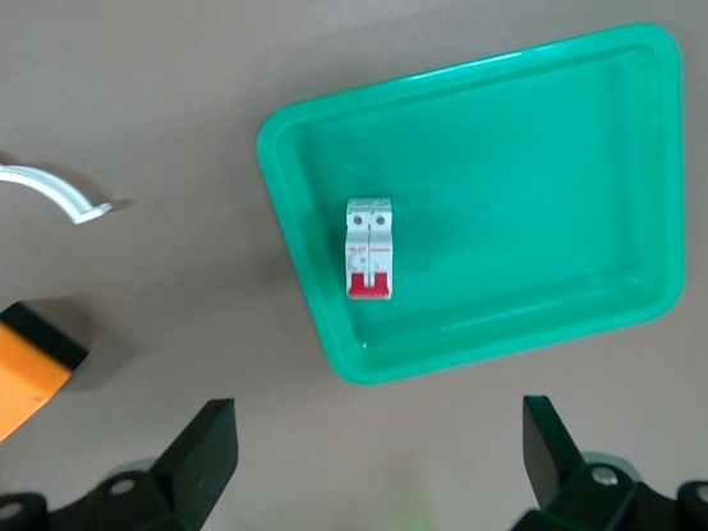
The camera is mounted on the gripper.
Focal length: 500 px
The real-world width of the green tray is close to 33.5 centimeters.
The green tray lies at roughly 42.6 centimeters from the camera.
